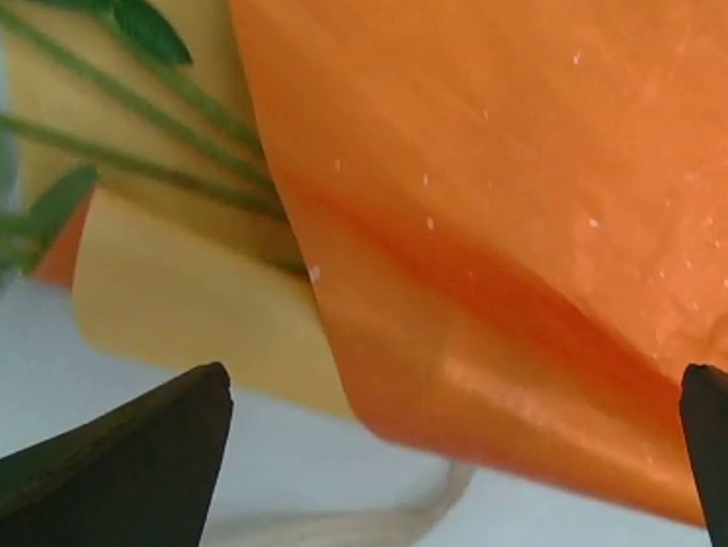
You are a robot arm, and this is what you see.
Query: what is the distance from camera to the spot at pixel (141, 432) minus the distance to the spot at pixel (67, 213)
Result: Approximately -0.147 metres
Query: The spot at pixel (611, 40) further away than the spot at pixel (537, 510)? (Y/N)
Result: N
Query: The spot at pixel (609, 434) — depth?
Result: Approximately 0.222 metres
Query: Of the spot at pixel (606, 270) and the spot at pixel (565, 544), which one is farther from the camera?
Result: The spot at pixel (565, 544)
